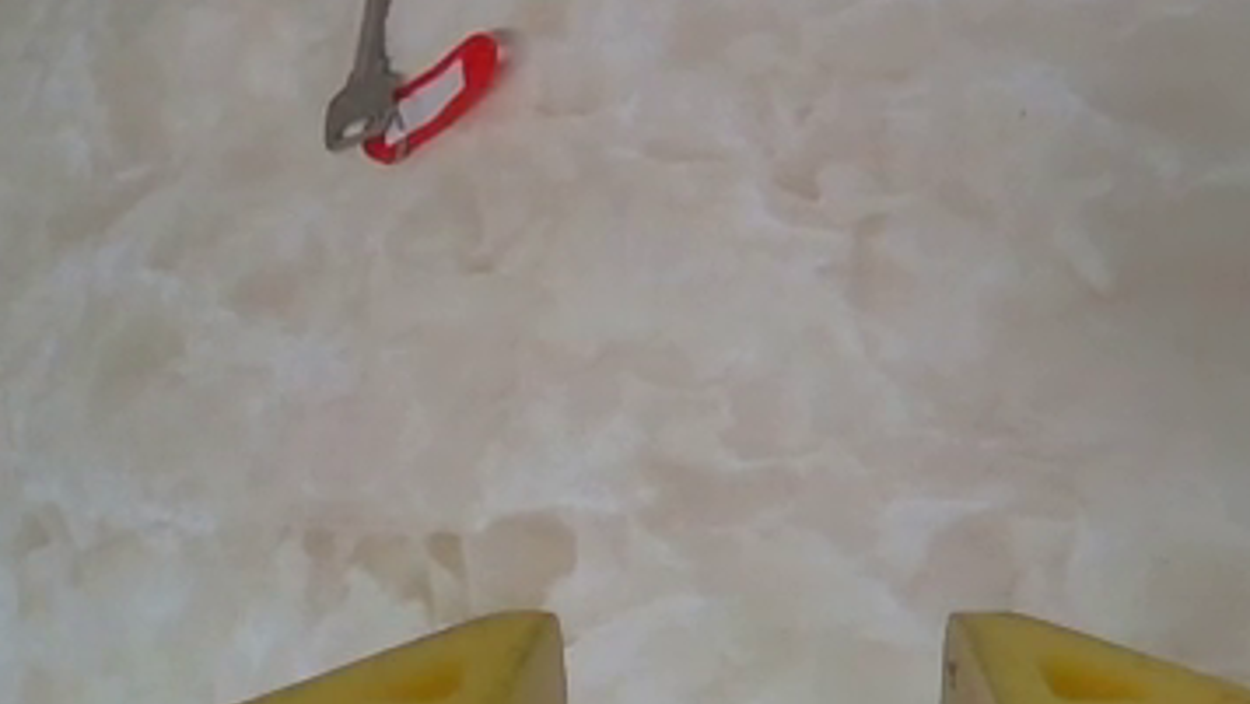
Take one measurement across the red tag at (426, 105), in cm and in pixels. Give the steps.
Actual size ≈ 4.8 cm
Edges: (365, 152), (502, 49)
Size in the image = √((502 − 365)² + (152 − 49)²) = 171 px
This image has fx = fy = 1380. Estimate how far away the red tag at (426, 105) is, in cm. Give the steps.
Distance from the camera = focal length × actual size / size in the image = 1380 × 4.8 / 171 = 38.7 cm
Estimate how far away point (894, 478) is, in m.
0.28
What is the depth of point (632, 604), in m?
0.29
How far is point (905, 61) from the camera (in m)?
0.32
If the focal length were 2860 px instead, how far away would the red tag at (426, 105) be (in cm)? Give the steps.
Distance from the camera = focal length × actual size / size in the image = 2860 × 4.8 / 171 = 80.3 cm
